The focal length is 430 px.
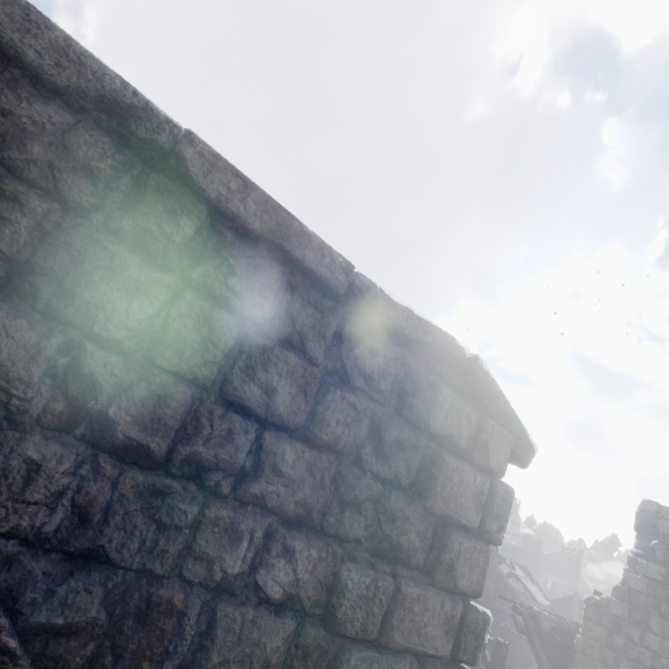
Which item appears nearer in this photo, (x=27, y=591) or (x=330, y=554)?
(x=27, y=591)

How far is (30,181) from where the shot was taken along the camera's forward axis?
67.6 inches

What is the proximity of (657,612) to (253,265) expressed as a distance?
15.4m

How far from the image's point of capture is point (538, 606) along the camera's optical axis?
34210mm

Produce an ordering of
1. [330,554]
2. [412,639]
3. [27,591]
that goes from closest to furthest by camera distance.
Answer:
[27,591]
[330,554]
[412,639]

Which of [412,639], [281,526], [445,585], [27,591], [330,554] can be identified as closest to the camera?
[27,591]

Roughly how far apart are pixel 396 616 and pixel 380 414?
4.07ft

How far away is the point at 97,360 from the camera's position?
6.09ft

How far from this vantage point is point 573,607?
41.2m

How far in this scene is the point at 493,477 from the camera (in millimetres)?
3518

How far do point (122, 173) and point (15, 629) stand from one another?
1.90 metres

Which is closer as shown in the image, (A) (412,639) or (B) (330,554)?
(B) (330,554)

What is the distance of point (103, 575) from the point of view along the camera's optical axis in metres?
1.86

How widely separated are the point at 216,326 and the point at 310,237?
0.76 meters

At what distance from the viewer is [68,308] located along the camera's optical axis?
1792 mm

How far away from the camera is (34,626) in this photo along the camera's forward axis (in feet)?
5.61

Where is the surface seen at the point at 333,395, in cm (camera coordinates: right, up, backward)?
(-1, -36, -261)

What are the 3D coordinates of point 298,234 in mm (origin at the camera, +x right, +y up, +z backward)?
(-212, 577, -2442)

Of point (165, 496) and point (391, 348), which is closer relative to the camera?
point (165, 496)

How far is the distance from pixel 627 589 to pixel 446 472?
44.3ft

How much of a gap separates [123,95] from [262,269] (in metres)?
1.03

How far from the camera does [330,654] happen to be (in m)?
2.54

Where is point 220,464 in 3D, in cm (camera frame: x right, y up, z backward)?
(-57, -64, -218)
